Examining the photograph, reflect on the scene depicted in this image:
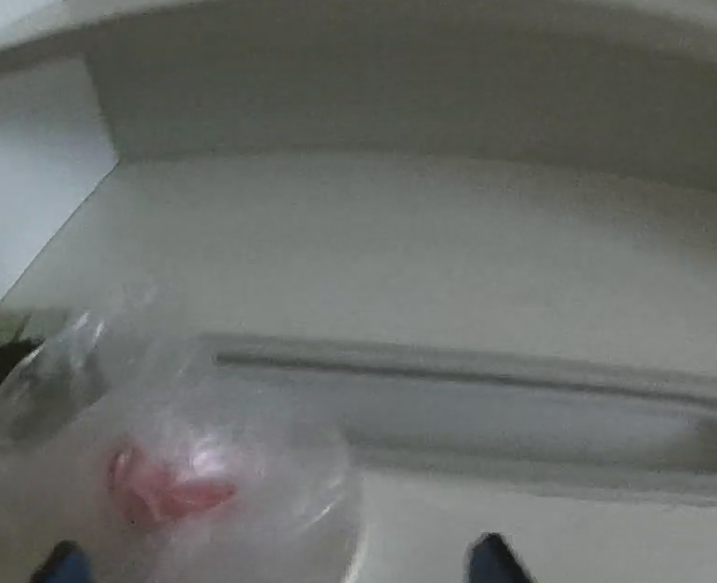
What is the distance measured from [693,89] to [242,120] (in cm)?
26.2

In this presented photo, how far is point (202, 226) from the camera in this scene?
28.4 cm

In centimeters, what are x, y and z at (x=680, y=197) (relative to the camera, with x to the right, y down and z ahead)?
(18.6, -6.2, 29.1)

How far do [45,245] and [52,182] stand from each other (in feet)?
0.12

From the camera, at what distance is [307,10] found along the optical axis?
15.1 centimetres

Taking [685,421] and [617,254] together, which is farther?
[617,254]

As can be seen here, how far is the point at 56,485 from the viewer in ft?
0.39

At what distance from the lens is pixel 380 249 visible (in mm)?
258

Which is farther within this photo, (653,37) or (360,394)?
(360,394)

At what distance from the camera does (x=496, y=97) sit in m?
0.30

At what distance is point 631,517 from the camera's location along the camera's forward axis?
6.01 inches

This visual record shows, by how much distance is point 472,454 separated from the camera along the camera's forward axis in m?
0.17

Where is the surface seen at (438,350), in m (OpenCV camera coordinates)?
(0.030, 0.021, 0.208)

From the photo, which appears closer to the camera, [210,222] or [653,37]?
[653,37]

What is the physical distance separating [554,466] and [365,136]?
0.22 meters

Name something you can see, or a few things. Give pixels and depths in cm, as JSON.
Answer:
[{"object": "moulded groove", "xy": [649, 434], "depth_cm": 17.7}]

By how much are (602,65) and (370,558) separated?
0.27 metres

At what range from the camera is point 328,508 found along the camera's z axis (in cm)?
12.1
